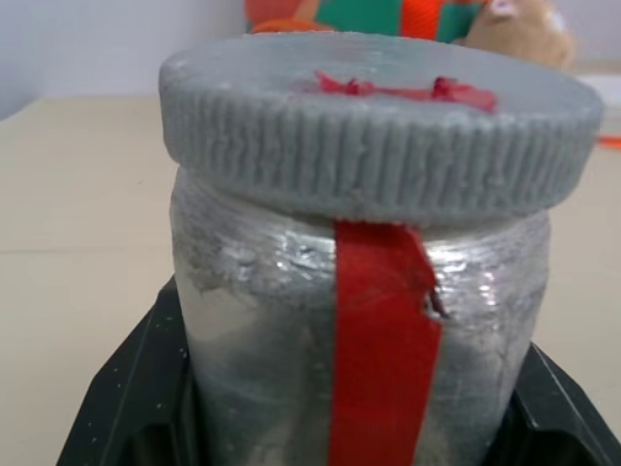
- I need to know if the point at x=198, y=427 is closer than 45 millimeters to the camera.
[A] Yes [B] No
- B
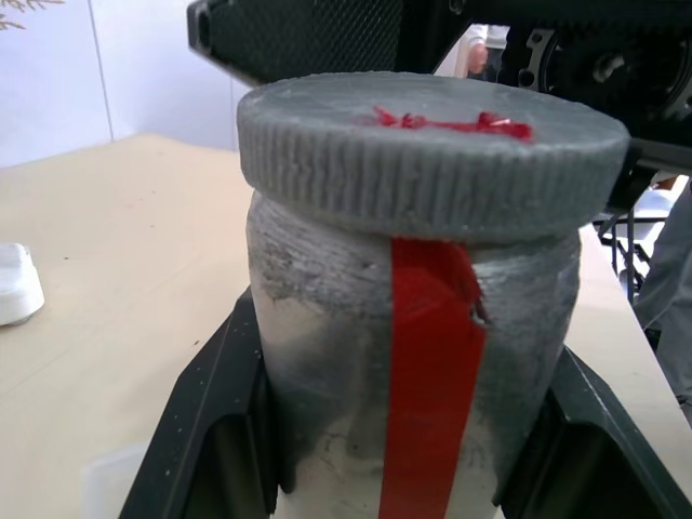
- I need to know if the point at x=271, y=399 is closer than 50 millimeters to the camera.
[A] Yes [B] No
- B
